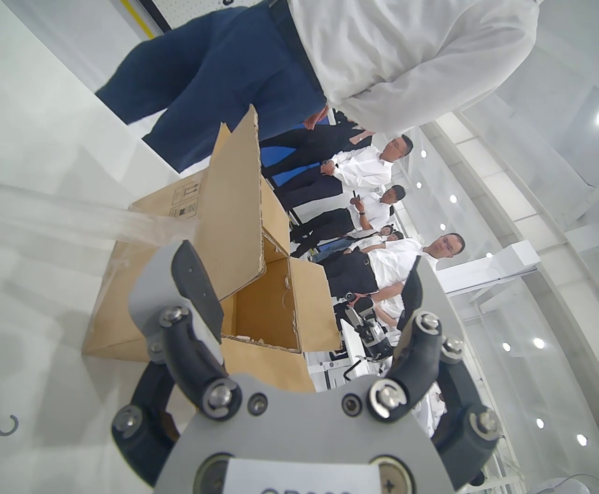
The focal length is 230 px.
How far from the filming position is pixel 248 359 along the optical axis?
10.55 inches

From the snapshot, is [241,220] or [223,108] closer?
[241,220]

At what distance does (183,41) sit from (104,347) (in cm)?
78.1

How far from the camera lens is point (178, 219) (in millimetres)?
249

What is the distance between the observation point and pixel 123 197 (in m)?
0.358

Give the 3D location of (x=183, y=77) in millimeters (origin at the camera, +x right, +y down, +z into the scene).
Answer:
(-358, -506, 635)

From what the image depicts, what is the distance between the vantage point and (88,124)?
0.328 m

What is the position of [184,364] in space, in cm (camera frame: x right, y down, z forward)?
(-3.6, 3.5, 6.5)

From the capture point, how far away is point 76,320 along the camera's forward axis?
0.251m

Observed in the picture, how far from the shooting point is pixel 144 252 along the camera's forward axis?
282mm

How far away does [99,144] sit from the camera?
0.341m

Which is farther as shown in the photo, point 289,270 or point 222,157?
point 289,270

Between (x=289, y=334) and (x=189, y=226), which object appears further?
(x=289, y=334)

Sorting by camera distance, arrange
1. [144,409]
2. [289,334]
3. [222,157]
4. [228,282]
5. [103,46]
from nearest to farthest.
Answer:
[144,409], [228,282], [222,157], [289,334], [103,46]

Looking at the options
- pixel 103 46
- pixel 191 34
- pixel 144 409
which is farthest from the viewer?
pixel 103 46

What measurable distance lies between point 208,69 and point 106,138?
0.339 metres

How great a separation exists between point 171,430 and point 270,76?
2.250 feet

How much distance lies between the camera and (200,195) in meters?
0.295

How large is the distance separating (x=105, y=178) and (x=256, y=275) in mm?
361

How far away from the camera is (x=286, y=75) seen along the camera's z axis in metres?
0.549

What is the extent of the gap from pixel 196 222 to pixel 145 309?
0.670ft

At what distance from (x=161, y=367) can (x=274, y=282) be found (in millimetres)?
470

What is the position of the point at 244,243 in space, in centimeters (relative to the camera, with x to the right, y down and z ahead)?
(-4.7, -0.3, 17.7)
